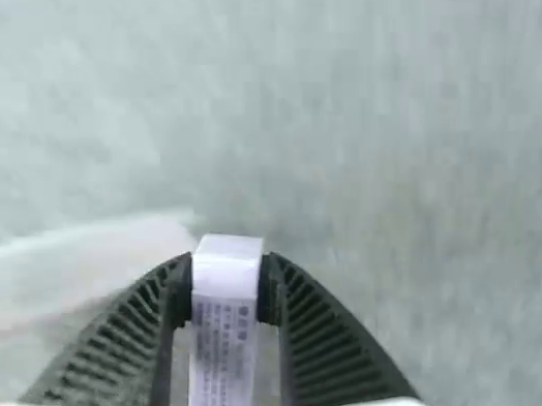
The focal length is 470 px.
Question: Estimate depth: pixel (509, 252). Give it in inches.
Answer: 7.7

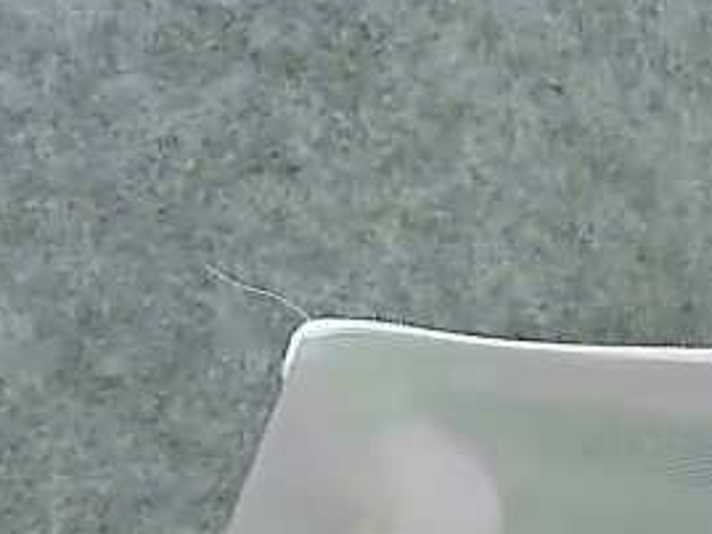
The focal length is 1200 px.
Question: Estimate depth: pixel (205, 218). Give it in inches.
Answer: 10.4

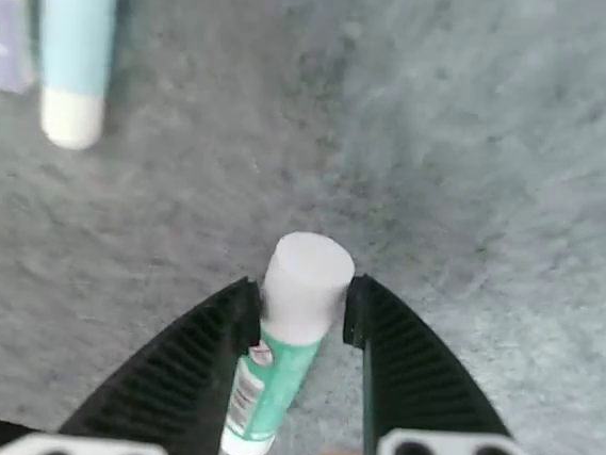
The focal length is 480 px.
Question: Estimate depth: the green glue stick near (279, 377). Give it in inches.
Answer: 5.5

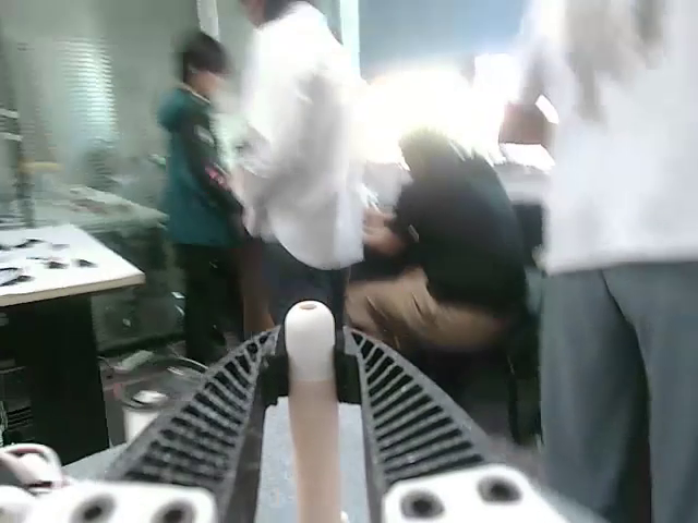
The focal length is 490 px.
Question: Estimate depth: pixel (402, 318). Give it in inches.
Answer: 59.9

